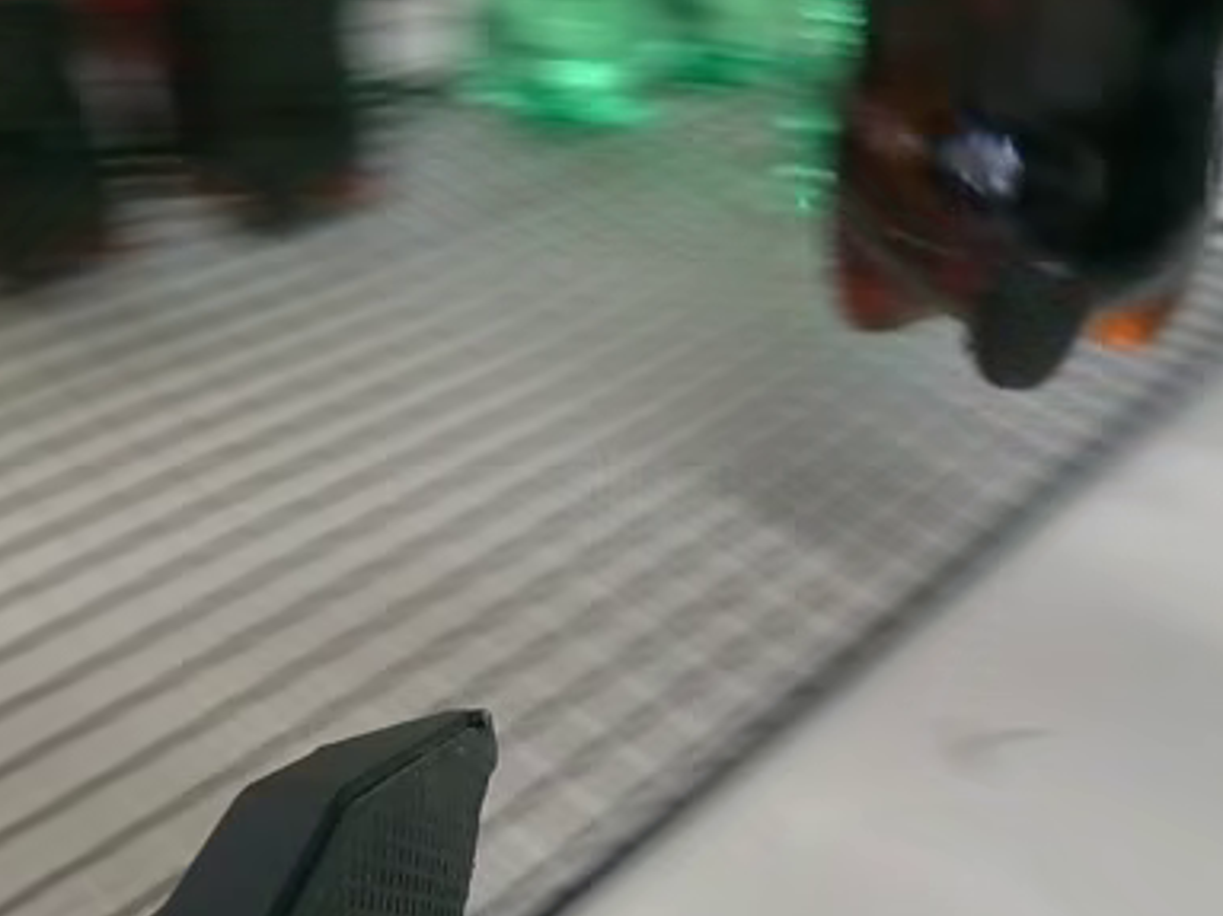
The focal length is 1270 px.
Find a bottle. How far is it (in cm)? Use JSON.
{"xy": [1061, 20], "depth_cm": 15.8}
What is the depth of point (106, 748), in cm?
20.6
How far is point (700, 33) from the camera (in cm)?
40.2
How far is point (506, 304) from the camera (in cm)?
31.9
